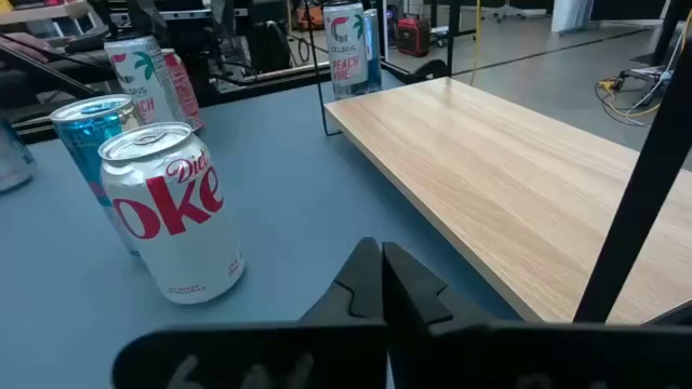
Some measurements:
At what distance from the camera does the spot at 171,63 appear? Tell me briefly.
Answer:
The camera sees the spot at 171,63 at a depth of 0.481 meters.
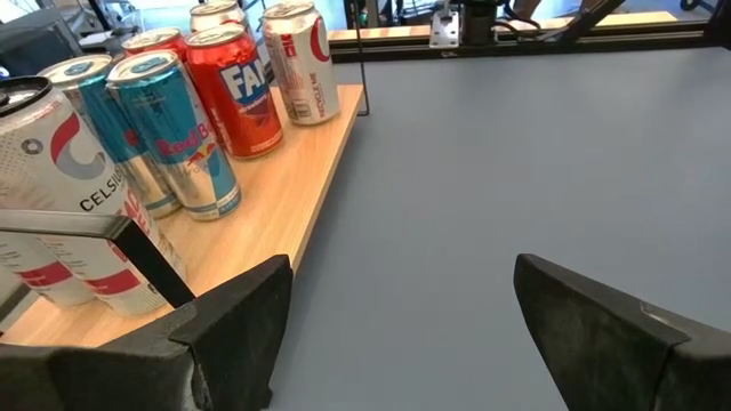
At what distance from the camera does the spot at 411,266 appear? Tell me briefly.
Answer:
The camera sees the spot at 411,266 at a depth of 0.346 meters.
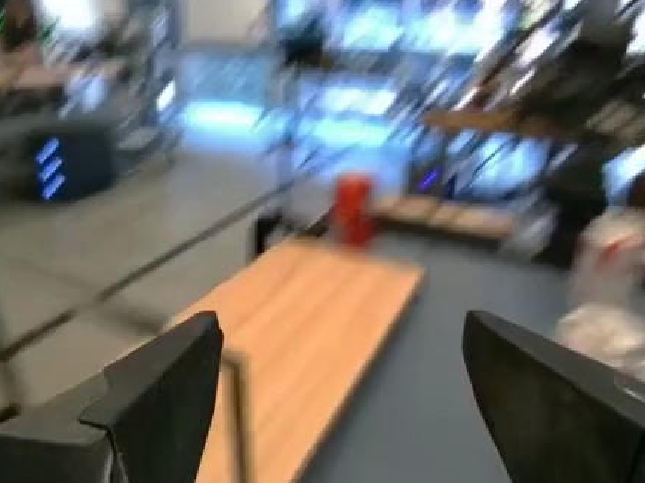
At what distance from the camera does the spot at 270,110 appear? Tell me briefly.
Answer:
The camera sees the spot at 270,110 at a depth of 3.986 meters.
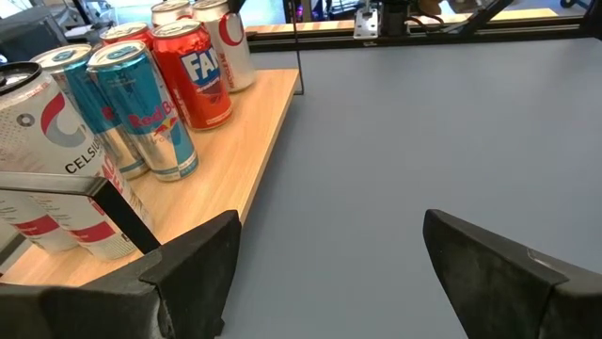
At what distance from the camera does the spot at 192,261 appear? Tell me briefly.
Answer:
The camera sees the spot at 192,261 at a depth of 0.071 meters.
